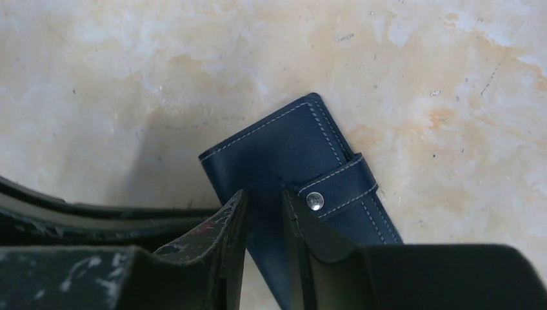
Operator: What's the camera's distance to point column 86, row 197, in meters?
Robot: 0.173
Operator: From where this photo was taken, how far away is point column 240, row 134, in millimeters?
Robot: 161
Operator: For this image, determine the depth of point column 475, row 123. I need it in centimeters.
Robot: 16.1
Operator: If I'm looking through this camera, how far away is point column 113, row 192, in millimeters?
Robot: 172
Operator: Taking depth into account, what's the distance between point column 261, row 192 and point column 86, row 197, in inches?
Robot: 4.4
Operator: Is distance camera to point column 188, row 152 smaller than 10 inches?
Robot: yes
